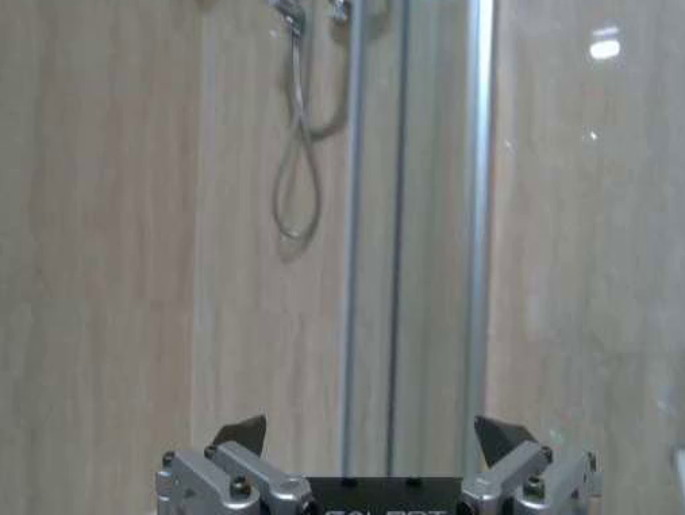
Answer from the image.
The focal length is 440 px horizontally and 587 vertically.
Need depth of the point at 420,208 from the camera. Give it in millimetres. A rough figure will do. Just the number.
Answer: 999
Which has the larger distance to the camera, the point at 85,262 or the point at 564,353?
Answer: point at 85,262
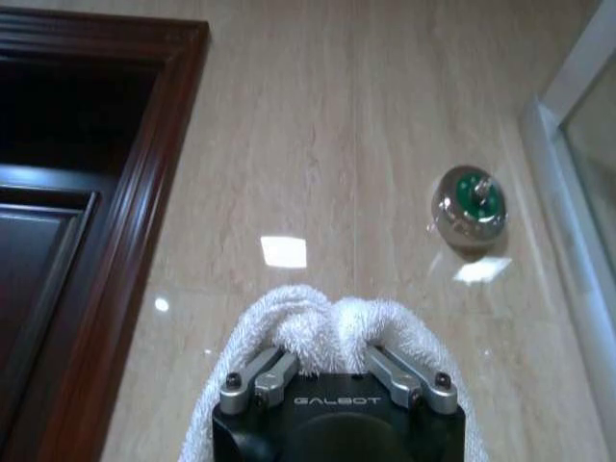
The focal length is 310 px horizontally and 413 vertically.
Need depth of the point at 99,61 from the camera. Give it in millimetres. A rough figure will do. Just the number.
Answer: 423
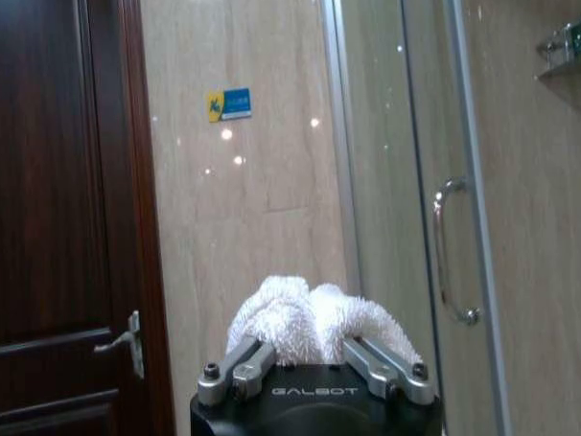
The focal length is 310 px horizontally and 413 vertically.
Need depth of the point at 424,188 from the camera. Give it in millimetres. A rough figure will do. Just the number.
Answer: 498
